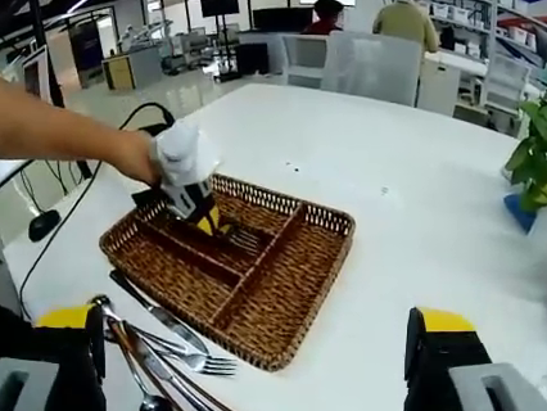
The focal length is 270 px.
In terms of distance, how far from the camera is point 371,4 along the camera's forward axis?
4029 millimetres

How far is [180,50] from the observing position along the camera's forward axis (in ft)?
16.398

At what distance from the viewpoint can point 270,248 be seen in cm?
38.5

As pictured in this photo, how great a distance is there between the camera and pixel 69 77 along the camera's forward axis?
462.8 centimetres

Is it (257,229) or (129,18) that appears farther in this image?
(129,18)

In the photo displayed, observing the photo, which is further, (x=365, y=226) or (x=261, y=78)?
(x=261, y=78)

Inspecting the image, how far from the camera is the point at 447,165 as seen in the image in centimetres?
60.6

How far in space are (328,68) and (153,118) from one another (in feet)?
9.162

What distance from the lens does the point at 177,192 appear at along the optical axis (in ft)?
1.142

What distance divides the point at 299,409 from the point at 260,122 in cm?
76.8

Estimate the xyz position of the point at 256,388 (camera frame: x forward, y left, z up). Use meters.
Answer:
(0.272, 0.016, -0.221)

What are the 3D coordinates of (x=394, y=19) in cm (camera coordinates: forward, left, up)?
(168.0, -104.1, 149.4)

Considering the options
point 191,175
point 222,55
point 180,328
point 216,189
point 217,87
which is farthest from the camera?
point 222,55

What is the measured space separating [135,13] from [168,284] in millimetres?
7452

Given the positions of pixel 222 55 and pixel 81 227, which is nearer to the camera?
pixel 81 227

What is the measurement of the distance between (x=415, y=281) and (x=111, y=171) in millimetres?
758

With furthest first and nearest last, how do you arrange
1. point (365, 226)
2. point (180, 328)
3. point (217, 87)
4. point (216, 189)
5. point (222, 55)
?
point (222, 55)
point (217, 87)
point (216, 189)
point (365, 226)
point (180, 328)

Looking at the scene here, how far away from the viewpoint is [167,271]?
397 mm

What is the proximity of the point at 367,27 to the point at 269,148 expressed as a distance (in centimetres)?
535.5

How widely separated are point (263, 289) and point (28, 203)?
2.939 metres

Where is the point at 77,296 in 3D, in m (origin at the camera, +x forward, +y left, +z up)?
(0.355, 0.329, -0.162)

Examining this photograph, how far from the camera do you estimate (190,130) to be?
0.272 m

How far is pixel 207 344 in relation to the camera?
1.028 ft
